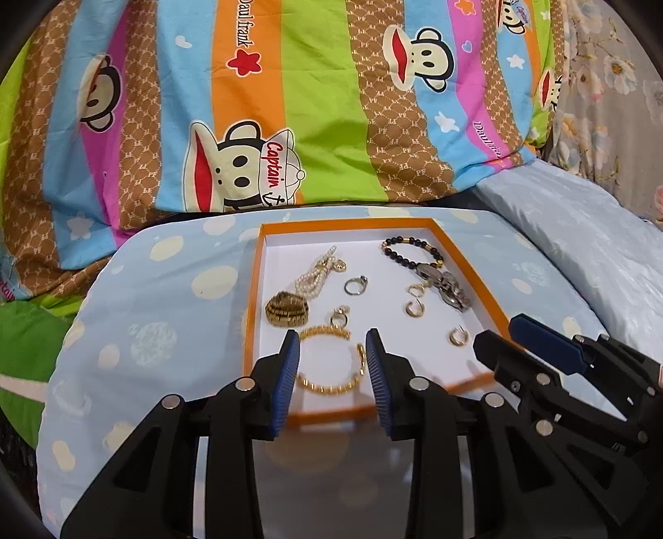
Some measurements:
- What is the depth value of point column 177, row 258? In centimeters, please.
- I'd say 26.9 cm.
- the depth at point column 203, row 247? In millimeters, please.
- Estimated at 286 mm.
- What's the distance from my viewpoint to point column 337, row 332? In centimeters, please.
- About 20.3 cm.
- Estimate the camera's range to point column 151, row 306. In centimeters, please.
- It's roughly 21.2 cm from the lens.
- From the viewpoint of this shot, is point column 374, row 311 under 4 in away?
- No
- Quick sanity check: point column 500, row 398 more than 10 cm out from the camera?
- No
